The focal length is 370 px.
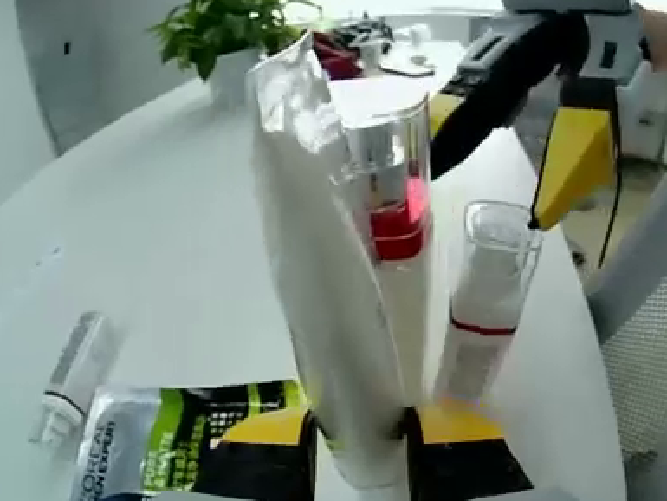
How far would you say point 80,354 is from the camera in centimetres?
21.9

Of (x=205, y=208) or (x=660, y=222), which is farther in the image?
(x=205, y=208)

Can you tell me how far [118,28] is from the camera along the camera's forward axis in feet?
6.478

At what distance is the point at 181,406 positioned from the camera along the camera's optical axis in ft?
0.670

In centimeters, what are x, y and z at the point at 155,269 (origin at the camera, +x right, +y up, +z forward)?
(-17.4, -1.8, 32.8)

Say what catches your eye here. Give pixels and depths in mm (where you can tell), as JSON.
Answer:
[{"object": "green-and-black sachet", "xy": [167, 432], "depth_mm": 190}, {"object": "small clear vial", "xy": [73, 371]}, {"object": "upright white tube", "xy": [317, 276]}, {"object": "potted plant", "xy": [224, 23], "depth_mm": 667}, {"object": "table", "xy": [141, 224], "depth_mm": 406}, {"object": "shorter clear-capped bottle", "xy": [484, 311]}]

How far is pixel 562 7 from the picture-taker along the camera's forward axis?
13.0 centimetres

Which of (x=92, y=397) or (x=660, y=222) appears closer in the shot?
(x=660, y=222)

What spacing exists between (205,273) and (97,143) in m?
0.826

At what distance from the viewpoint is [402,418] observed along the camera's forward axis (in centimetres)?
10.4

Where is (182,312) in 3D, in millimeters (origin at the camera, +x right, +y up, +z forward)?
(-122, -50, 276)

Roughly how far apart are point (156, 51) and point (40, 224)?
2256 millimetres

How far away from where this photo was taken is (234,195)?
424mm

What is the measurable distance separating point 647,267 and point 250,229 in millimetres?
346

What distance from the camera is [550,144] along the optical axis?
0.110 m

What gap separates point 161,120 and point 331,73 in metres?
0.458

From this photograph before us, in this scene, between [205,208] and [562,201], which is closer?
[562,201]

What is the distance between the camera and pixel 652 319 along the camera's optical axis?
17.5 cm
